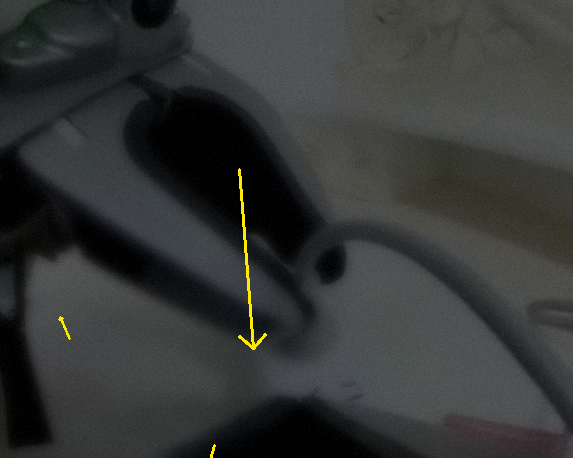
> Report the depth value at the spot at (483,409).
approx. 5.2 inches
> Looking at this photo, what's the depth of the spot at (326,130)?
approx. 12.4 inches
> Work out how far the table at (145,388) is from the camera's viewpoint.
approx. 6.7 inches
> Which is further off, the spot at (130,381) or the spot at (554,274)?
the spot at (554,274)
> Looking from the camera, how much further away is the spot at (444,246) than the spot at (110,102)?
approx. 5.9 inches
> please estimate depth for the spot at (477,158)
approx. 12.4 inches
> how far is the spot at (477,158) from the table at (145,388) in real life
approx. 14.3 inches
